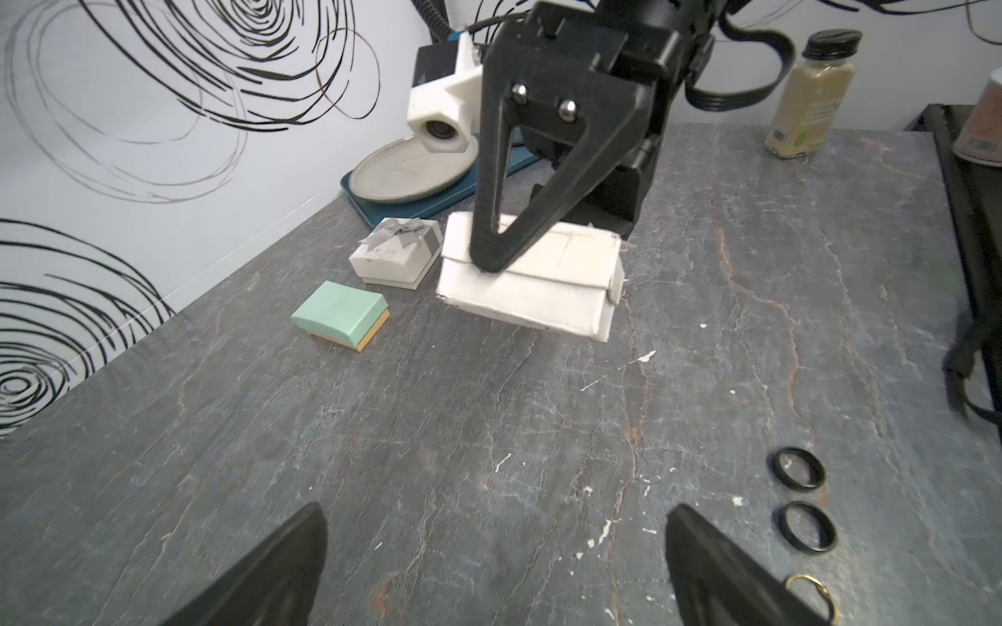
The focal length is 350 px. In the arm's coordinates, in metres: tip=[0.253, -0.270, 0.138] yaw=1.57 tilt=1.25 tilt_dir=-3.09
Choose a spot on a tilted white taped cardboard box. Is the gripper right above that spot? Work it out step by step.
Tilted white taped cardboard box: pixel (543, 292)
Where the gripper would land: (543, 599)
Gap right in the image: about 0.020 m
Gap up in the image: about 0.072 m
Image right, in the arm's axes = (cos(yaw), sin(yaw)) = (cos(1.57), sin(1.57)) = (0.001, 1.000)
Image up, in the arm's axes = (-sin(yaw), cos(yaw)) = (-1.000, 0.001)
Move = gap right * image right + gap up * image up = 0.020 * (0.001, 1.000) + 0.072 * (-1.000, 0.001) = (-0.072, 0.020) m
Goal = tip + move = (0.253, -0.270) + (-0.072, 0.020) = (0.181, -0.250) m
Length of the move = sqrt((-0.072)^2 + 0.020^2) = 0.075 m
Lined up (within 0.02 m)? 0.075 >= 0.02, so no
